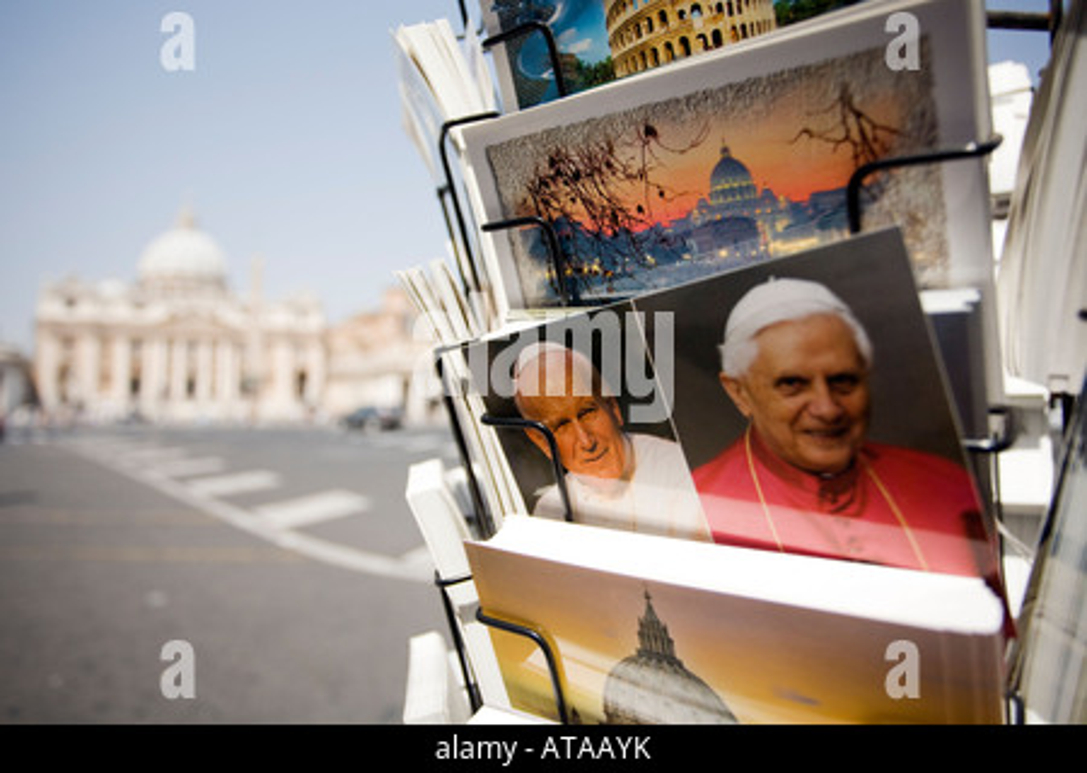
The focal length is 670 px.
Question: depth from camera for the postcard at (733, 634)
Measure in inches.
Answer: About 7.6 inches.

Question: Find the distance between the spot at pixel (858, 397) and the camera. Measure in inches.
Answer: Somewhere near 7.2 inches.

Question: Where along the depth axis is the spot at pixel (706, 481), counting from the camera? Measure in inches.
Answer: The camera is 7.7 inches from the spot at pixel (706, 481).

Question: Does the spot at pixel (711, 247) lie beyond 10 inches of the camera?
Answer: Nope

